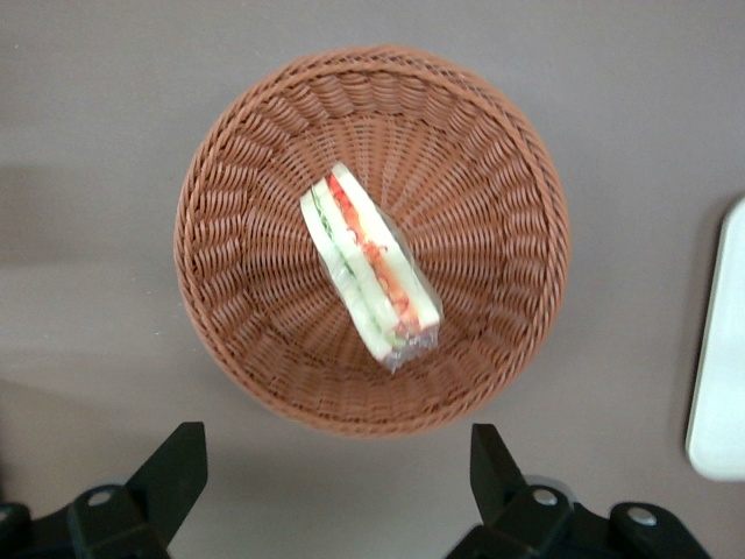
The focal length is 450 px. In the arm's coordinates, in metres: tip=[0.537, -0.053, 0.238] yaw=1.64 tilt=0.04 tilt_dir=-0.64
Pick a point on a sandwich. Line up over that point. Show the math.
Sandwich: at (370, 275)
Where the gripper would land: (359, 334)
Error right in the image ≈ 0.006 m
Error up in the image ≈ 0.034 m
Image right, in the arm's axes = (cos(yaw), sin(yaw)) = (cos(1.64), sin(1.64)) = (-0.069, 0.998)
Image up, in the arm's axes = (-sin(yaw), cos(yaw)) = (-0.998, -0.069)
Move = error right · image right + error up · image up = 0.006 · (-0.069, 0.998) + 0.034 · (-0.998, -0.069) = (-0.034, 0.004) m
Goal = tip + move = (0.537, -0.053) + (-0.034, 0.004) = (0.503, -0.049) m
Distance to move = √((-0.034)² + 0.004²) = 0.034 m
Lined up before the move (within 0.02 m)? 0.034 ≥ 0.02, so no
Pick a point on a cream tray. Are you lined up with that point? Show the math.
Cream tray: at (719, 362)
Where the gripper would land: (359, 334)
Error right in the image ≈ 0.316 m
Error up in the image ≈ -0.067 m
Image right, in the arm's axes = (cos(yaw), sin(yaw)) = (cos(1.64), sin(1.64)) = (-0.069, 0.998)
Image up, in the arm's axes = (-sin(yaw), cos(yaw)) = (-0.998, -0.069)
Move = error right · image right + error up · image up = 0.316 · (-0.069, 0.998) + (-0.067) · (-0.998, -0.069) = (0.045, 0.320) m
Goal = tip + move = (0.537, -0.053) + (0.045, 0.320) = (0.582, 0.267) m
Distance to move = √(0.045² + 0.320²) = 0.323 m
Lined up (within 0.02 m)? 0.323 ≥ 0.02, so no
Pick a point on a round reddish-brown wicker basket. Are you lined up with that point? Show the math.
Round reddish-brown wicker basket: at (233, 233)
Where the gripper would land: (359, 334)
Error right in the image ≈ -0.109 m
Error up in the image ≈ 0.054 m
Image right, in the arm's axes = (cos(yaw), sin(yaw)) = (cos(1.64), sin(1.64)) = (-0.069, 0.998)
Image up, in the arm's axes = (-sin(yaw), cos(yaw)) = (-0.998, -0.069)
Move = error right · image right + error up · image up = -0.109 · (-0.069, 0.998) + 0.054 · (-0.998, -0.069) = (-0.046, -0.113) m
Goal = tip + move = (0.537, -0.053) + (-0.046, -0.113) = (0.491, -0.166) m
Distance to move = √((-0.046)² + (-0.113)²) = 0.122 m
Lined up (within 0.02 m)? 0.122 ≥ 0.02, so no
